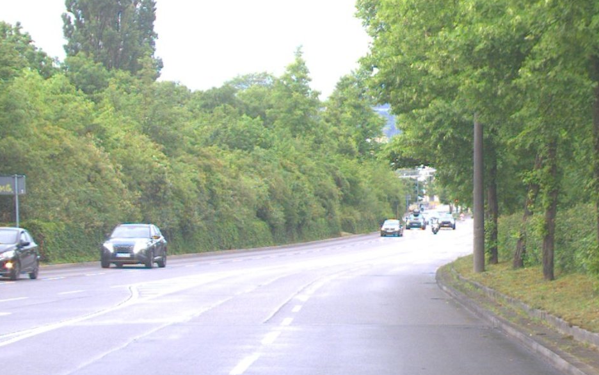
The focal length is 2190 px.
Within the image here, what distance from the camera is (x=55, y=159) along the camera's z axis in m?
78.8

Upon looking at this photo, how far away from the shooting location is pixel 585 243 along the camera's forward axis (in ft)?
145

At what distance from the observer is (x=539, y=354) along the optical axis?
83.8 ft

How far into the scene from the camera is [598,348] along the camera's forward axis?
24.2m
